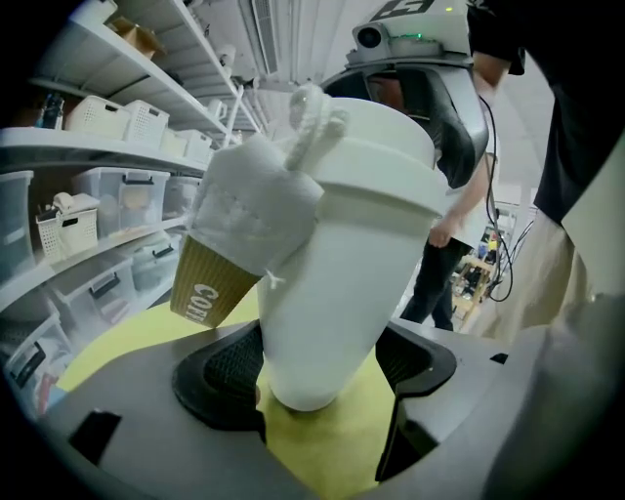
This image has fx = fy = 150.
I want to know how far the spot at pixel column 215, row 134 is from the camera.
Roughly 113.7 cm.

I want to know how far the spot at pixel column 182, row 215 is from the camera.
Roughly 87.4 cm.

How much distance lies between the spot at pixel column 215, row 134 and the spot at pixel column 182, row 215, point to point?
Roughly 100.5 cm.

